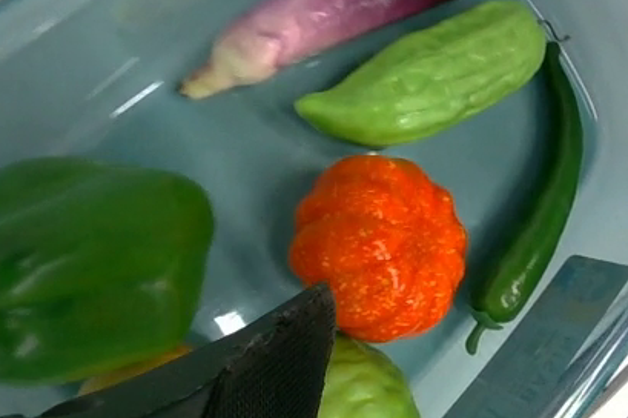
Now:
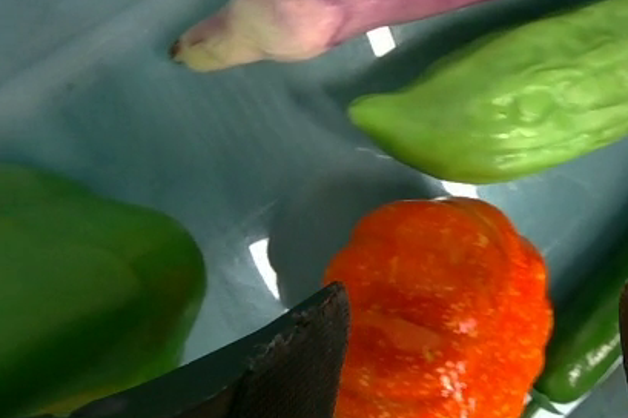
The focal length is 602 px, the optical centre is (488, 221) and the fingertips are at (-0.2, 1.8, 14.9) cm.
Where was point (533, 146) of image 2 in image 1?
[420, 108]
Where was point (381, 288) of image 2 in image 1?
[328, 202]
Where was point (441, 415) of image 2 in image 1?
[381, 277]
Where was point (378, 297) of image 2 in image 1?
[328, 210]
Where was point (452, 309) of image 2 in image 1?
[375, 203]
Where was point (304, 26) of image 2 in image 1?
[258, 55]
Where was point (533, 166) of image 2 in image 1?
[426, 125]
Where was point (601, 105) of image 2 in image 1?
[460, 76]
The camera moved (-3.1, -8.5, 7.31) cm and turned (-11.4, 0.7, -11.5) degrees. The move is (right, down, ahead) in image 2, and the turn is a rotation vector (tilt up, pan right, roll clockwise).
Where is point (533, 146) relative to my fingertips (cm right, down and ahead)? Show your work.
Match in image 1: (420, 108)
Lens distortion: small
Corrected for the turn = (420, 108) rotated by (11.4, -0.7, 11.5) degrees = (446, -35)
Disparity in y = -35 − 146 = -181 px
Pixels from centre = -35 − 221 = -256 px
Depth = (focal length × move down − pixels from centre × move ahead) / disparity = (602 × (-8.5) − (-256) × 7.31) / (-181) = (-5117 − (-1871.36)) / (-181) = -3245.64 / (-181) = 17.9 cm
Right of the camera = (x − centre x) × depth / focal length = (533 − 488) × 17.9 / 602 = 1.3 cm
Down from the camera = (y − centre y) × depth / focal length = (146 − 221) × 17.9 / 602 = -2.2 cm
Offset = (right, down, depth) − fingertips = (1.3, -2.2, 17.9) − (-0.2, 1.8, 14.9) = (1.5, -4.0, 3.0) cm
Between the fingers? no
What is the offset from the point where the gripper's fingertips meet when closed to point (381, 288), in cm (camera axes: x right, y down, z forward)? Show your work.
Match in image 1: (328, 202)
Lens distortion: small
Corrected for the turn = (328, 202) rotated by (11.4, -0.7, 11.5) degrees = (334, 46)
Disparity in y = 46 − 288 = -242 px
Pixels from centre = 46 − 221 = -175 px
Depth = (focal length × move down − pixels from centre × move ahead) / disparity = (602 × (-8.5) − (-175) × 7.31) / (-242) = (-5117 − (-1279.25)) / (-242) = -3837.75 / (-242) = 15.9 cm
Right of the camera = (x − centre x) × depth / focal length = (381 − 488) × 15.9 / 602 = -2.8 cm
Down from the camera = (y − centre y) × depth / focal length = (288 − 221) × 15.9 / 602 = 1.8 cm
Offset = (right, down, depth) − fingertips = (-2.8, 1.8, 15.9) − (-0.2, 1.8, 14.9) = (-2.6, 0.0, 1.0) cm
Between the fingers? maybe
